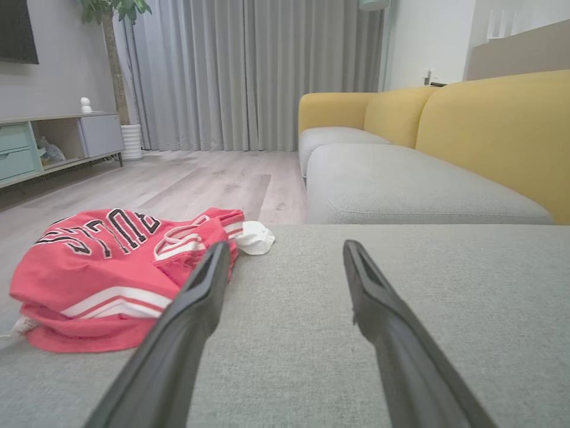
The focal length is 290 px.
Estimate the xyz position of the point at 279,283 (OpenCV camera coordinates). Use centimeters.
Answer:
(-0.5, 7.5, 31.2)

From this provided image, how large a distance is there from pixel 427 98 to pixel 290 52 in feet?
7.549

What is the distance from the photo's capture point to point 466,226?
1.563 ft

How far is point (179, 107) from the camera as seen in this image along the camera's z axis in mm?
3621

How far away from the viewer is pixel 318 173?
1087 mm

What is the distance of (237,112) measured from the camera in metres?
3.627

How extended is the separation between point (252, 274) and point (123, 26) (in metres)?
4.133

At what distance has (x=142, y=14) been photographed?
3.302 meters

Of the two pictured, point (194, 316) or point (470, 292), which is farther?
point (470, 292)

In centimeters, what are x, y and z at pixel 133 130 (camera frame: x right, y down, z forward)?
(-154.9, -85.6, 298.6)

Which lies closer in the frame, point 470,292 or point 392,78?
point 470,292

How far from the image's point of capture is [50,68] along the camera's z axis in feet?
7.608

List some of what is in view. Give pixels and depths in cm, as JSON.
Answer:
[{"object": "jersey", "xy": [106, 273], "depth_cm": 25.2}]

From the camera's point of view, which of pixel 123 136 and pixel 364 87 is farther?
pixel 364 87

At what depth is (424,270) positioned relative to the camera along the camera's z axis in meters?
0.328

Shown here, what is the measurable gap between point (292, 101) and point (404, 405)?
3800 millimetres

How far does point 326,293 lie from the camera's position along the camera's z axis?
294mm

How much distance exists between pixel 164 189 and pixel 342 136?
1.293 metres
